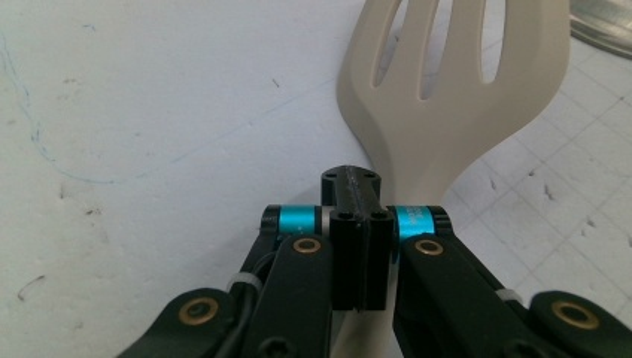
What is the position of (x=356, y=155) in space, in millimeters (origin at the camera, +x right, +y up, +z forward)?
(16, 9, 125)

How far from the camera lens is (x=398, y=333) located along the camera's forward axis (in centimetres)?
7.3

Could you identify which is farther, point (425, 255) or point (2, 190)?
point (2, 190)

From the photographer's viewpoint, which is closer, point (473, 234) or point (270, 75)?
point (473, 234)

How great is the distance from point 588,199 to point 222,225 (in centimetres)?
13.4

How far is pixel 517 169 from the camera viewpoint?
0.12 m

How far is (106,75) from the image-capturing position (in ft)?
0.46

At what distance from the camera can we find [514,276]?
105 mm

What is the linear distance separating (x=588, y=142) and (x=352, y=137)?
0.323ft

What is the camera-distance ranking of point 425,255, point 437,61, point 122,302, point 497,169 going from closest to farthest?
point 425,255, point 122,302, point 497,169, point 437,61

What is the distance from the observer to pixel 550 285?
0.10m

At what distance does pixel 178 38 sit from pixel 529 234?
169mm

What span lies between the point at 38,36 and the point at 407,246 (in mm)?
186

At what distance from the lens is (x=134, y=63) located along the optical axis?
143 mm

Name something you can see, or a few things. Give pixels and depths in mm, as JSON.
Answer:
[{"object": "slotted blade", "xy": [447, 82], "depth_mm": 97}]

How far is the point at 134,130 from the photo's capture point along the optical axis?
4.96 inches

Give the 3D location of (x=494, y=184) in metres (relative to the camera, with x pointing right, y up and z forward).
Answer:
(0.067, -0.002, 0.122)

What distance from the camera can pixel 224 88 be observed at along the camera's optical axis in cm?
13.8
